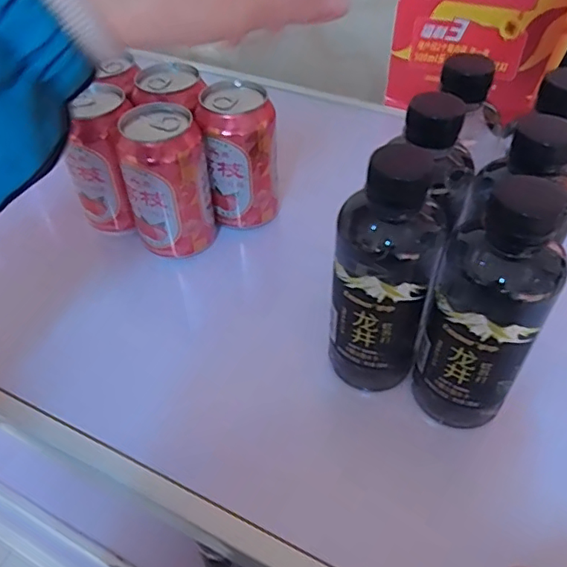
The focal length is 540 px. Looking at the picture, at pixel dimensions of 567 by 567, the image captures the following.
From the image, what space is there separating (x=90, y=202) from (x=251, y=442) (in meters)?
0.322

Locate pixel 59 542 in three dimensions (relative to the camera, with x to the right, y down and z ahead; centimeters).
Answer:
(-49.8, 57.6, 120.1)

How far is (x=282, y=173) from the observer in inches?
20.71

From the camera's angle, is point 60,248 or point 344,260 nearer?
point 344,260

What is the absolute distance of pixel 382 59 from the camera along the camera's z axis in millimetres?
621

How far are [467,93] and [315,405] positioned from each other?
0.376 m

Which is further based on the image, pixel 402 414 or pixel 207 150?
pixel 402 414

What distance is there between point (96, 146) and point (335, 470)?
41.7 cm

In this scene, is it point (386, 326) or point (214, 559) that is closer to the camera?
point (386, 326)

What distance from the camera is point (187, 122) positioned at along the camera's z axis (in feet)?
1.301

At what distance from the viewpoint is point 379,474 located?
59.2 centimetres

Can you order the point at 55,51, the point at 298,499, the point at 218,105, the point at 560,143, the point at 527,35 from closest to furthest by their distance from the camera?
1. the point at 55,51
2. the point at 560,143
3. the point at 218,105
4. the point at 527,35
5. the point at 298,499

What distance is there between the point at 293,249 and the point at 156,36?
0.309 metres

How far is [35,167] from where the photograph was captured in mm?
247

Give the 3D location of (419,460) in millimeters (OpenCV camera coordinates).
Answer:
(146, 190, 581)

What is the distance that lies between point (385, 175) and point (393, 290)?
0.062 metres

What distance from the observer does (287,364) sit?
1.927 feet

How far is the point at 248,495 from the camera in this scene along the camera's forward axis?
61.1 centimetres

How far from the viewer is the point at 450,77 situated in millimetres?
344

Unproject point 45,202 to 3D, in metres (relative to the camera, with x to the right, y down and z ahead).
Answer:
(-0.242, -0.082, 0.552)

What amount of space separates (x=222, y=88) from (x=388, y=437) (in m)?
0.397

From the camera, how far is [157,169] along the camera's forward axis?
1.309 ft

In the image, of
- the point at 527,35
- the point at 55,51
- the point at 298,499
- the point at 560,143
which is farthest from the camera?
the point at 298,499
